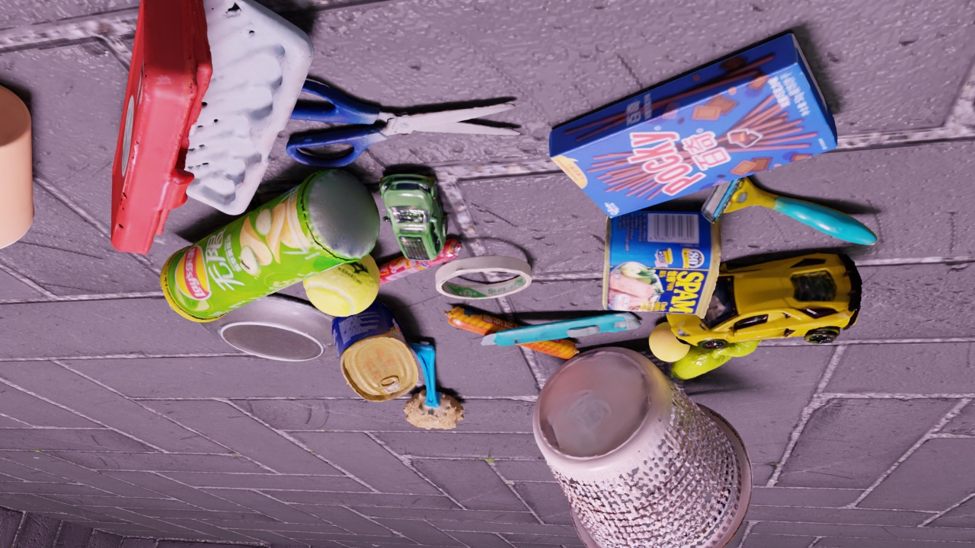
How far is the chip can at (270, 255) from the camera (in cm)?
57.0
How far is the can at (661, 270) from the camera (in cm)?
55.5
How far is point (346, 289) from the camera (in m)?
0.58
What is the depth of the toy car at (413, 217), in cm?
54.3
